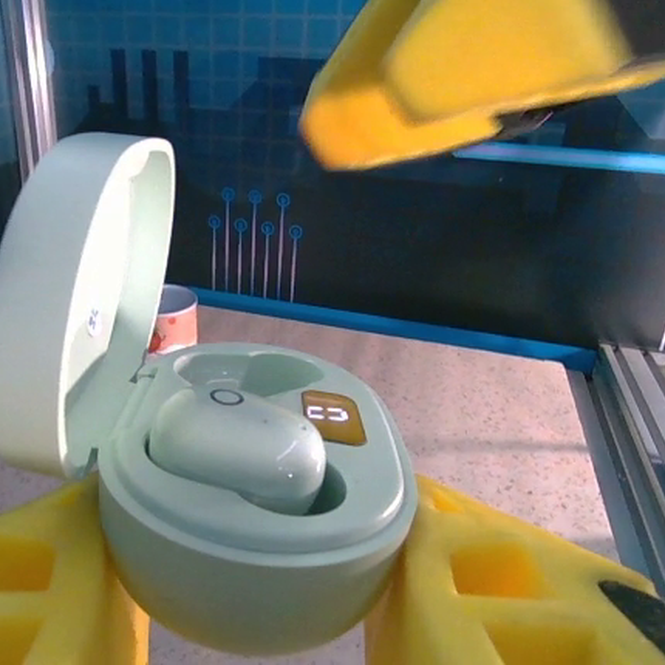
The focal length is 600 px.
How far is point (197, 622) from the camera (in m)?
0.064
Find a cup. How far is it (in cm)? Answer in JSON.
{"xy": [177, 331], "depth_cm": 60.5}
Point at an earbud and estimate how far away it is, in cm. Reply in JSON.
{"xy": [218, 436], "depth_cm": 6.9}
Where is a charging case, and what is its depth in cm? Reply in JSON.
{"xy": [242, 579], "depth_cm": 5.9}
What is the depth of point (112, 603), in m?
0.065
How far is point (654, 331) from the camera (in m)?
0.666
